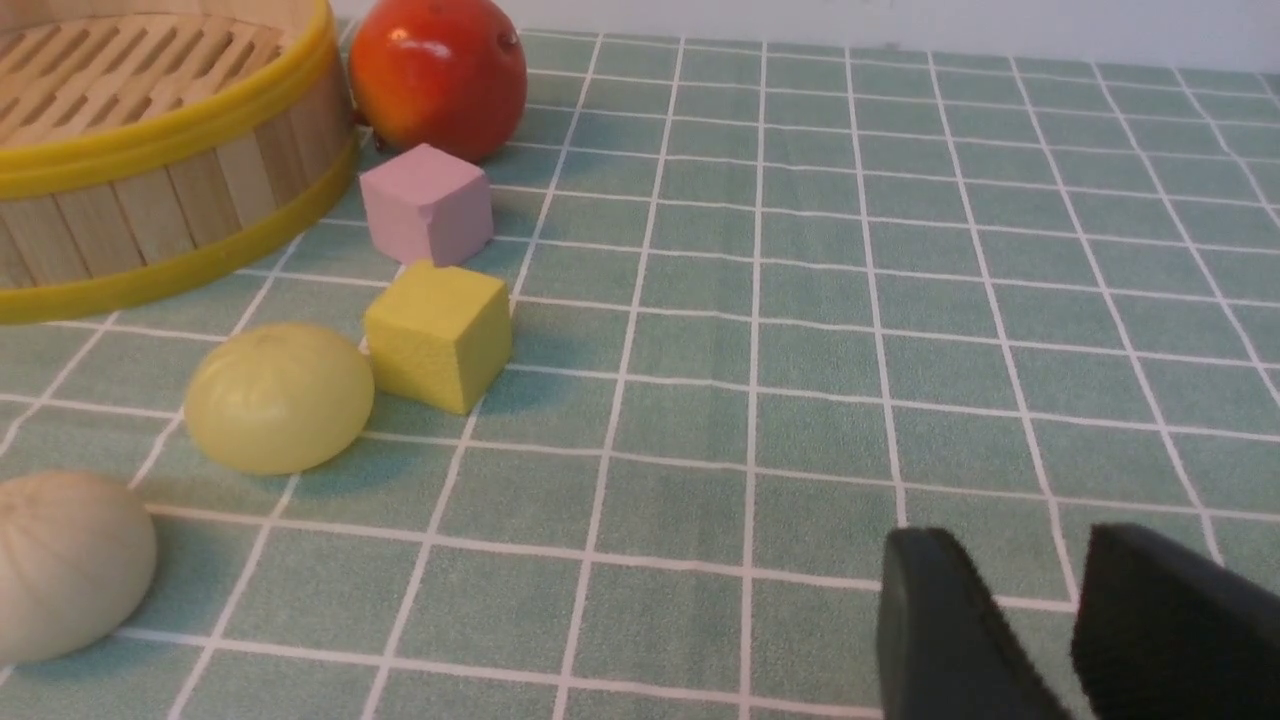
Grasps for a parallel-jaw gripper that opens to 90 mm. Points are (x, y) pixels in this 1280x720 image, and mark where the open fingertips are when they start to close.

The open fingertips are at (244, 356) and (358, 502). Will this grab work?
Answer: Yes

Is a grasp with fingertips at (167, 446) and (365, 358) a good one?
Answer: No

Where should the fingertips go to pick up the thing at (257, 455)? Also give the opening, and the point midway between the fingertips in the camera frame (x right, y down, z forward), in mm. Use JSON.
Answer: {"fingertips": [[164, 435], [409, 428]], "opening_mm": 75, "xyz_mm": [-118, 18, 290]}

